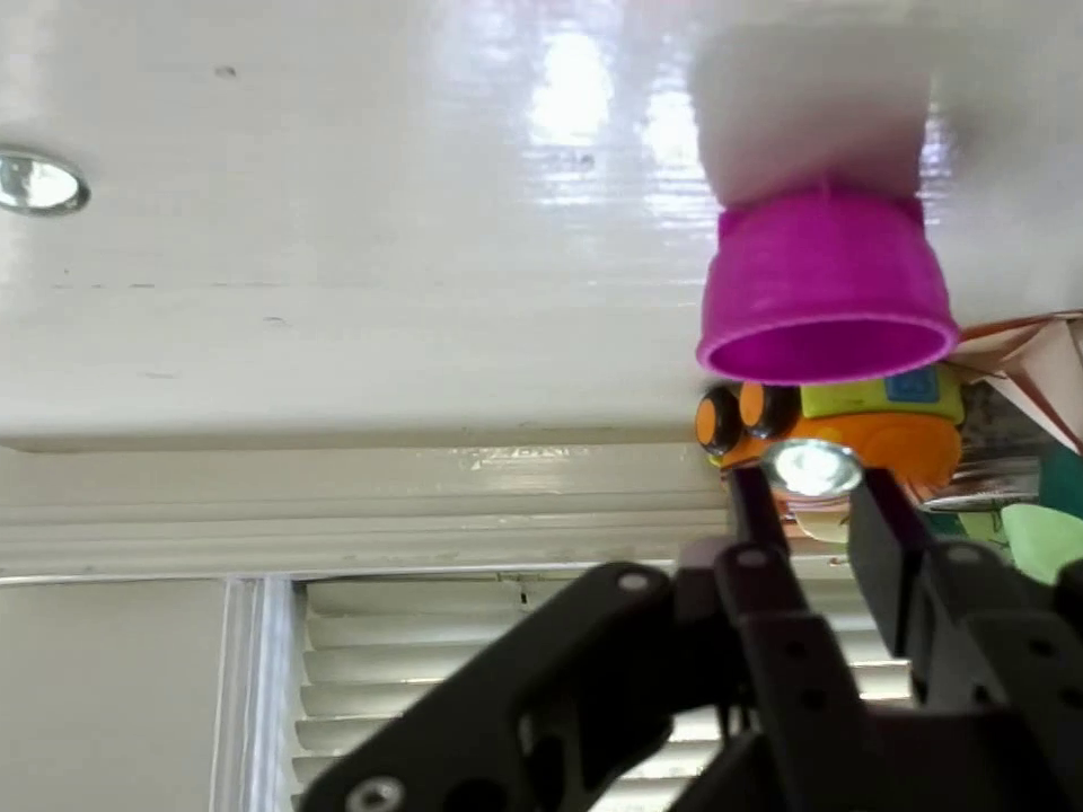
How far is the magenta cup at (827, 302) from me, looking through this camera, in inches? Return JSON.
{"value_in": 6.4}

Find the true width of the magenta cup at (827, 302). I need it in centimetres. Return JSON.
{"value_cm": 5.0}

